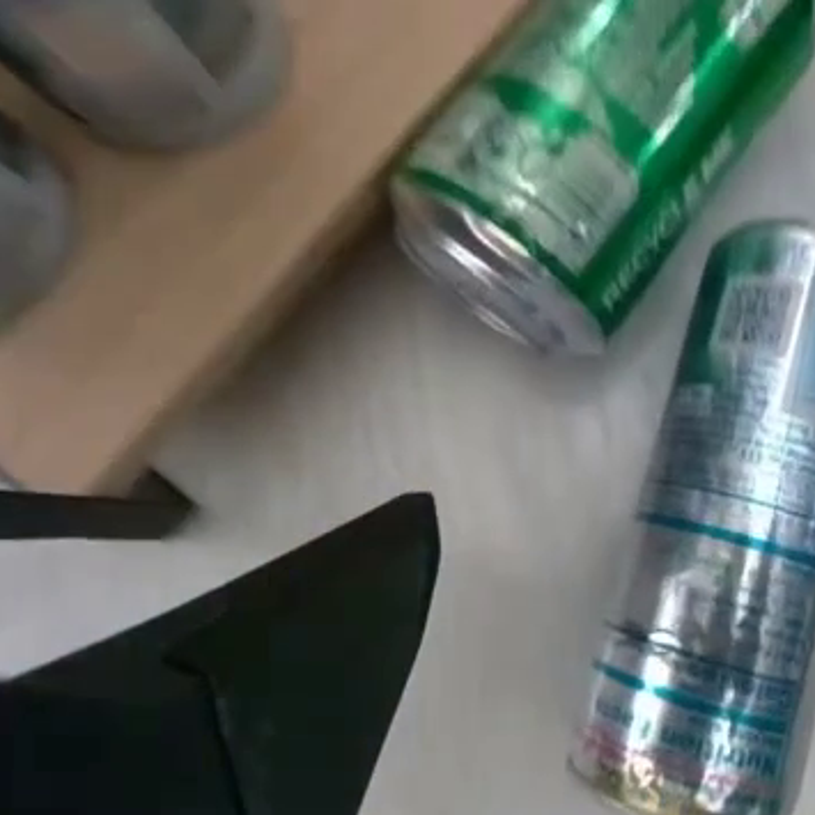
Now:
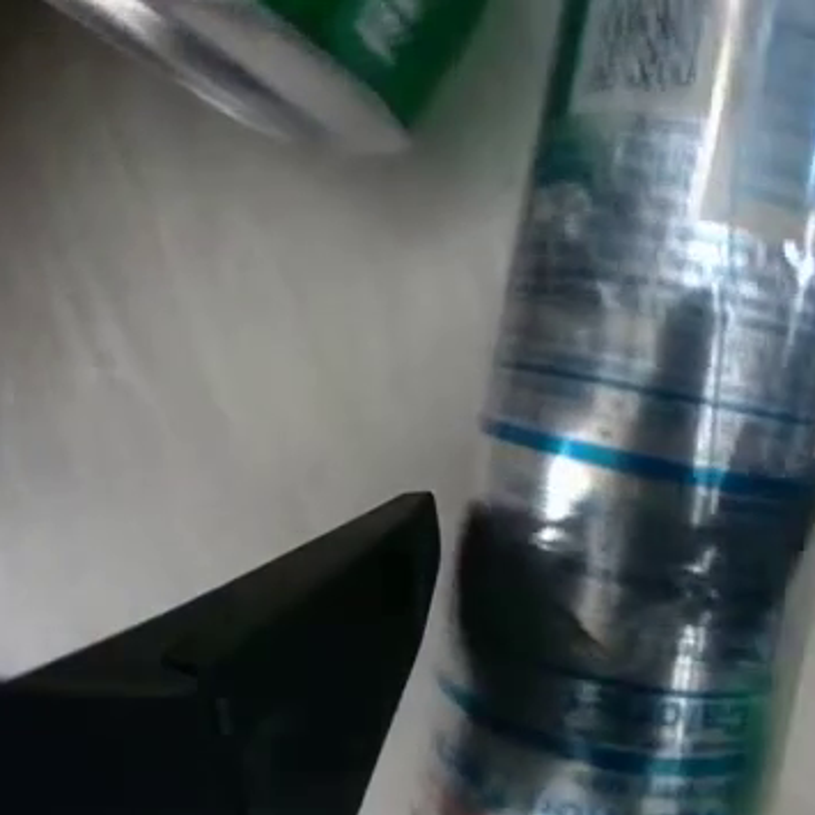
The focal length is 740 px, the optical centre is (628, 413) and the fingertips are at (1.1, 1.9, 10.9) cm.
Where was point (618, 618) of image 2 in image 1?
[720, 633]
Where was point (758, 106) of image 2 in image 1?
[811, 356]
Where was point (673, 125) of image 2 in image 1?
[767, 361]
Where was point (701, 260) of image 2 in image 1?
[779, 432]
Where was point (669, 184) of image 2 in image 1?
[763, 391]
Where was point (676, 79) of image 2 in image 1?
[770, 339]
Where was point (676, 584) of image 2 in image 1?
[754, 616]
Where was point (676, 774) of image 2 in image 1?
[750, 725]
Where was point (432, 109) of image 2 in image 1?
[616, 334]
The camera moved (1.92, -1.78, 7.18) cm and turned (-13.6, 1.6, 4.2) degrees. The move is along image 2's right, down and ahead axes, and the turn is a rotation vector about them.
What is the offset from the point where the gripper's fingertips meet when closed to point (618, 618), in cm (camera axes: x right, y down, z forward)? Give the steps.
Same point in image 1: (720, 633)
Lens distortion: small
Without the rotation = (720, 633) rotated by (13.6, -1.6, -4.2) degrees = (705, 445)
Disparity in y = 445 - 618 = -173 px
Pixels from centre = 445 - 413 = 32 px
Depth = (focal length * move down - pixels from centre * move ahead) / disparity = (740 * (-1.78) - 32 * 7.18) / (-173) = (-1317.2 - 229.76) / (-173) = -1546.96 / (-173) = 8.9 cm
Right of the camera = (x - centre x) * depth / focal length = (618 - 628) * 8.9 / 740 = -0.1 cm
Down from the camera = (y - centre y) * depth / focal length = (618 - 413) * 8.9 / 740 = 2.5 cm
Offset = (right, down, depth) - fingertips = (-0.1, 2.5, 8.9) - (1.1, 1.9, 10.9) = (-1.2, 0.6, -2.0) cm
Between the fingers? yes
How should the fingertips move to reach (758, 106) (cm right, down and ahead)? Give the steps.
Same point in image 1: (811, 356)
Lens distortion: small
Without the rotation = (811, 356) rotated by (13.6, -1.6, -4.2) degrees = (786, 160)
Disparity in y = 160 - 106 = 54 px
Pixels from centre = 160 - 413 = -253 px
Depth = (focal length * move down - pixels from centre * move ahead) / disparity = (740 * (-1.78) - (-253) * 7.18) / 54 = (-1317.2 - (-1816.54)) / 54 = 499.34 / 54 = 9.2 cm
Right of the camera = (x - centre x) * depth / focal length = (758 - 628) * 9.2 / 740 = 1.6 cm
Down from the camera = (y - centre y) * depth / focal length = (106 - 413) * 9.2 / 740 = -3.8 cm
Offset = (right, down, depth) - fingertips = (1.6, -3.8, 9.2) - (1.1, 1.9, 10.9) = (0.5, -5.7, -1.7) cm
Between the fingers? no
